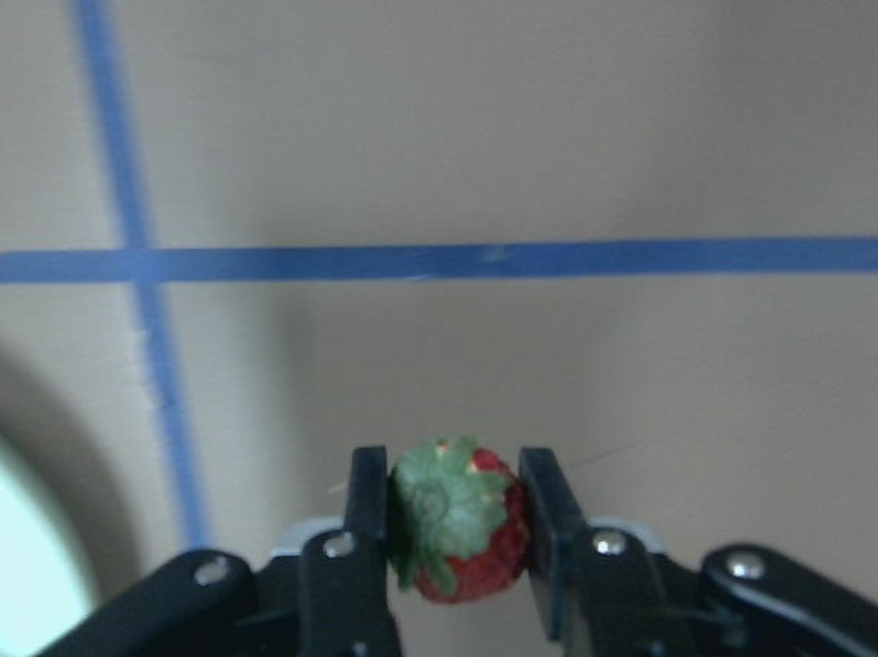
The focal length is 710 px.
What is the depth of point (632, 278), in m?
0.189
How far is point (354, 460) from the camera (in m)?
0.148
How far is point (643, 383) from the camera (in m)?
0.200
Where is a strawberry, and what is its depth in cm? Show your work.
Pixel: (457, 501)
Edges: (458, 437), (458, 601)
Size in the image = 601 − 437 = 164 px
Physical size ≈ 3.2 cm
Distance = focal length × physical size / size in the image = 710 × 3.2 / 164 = 13.9 cm
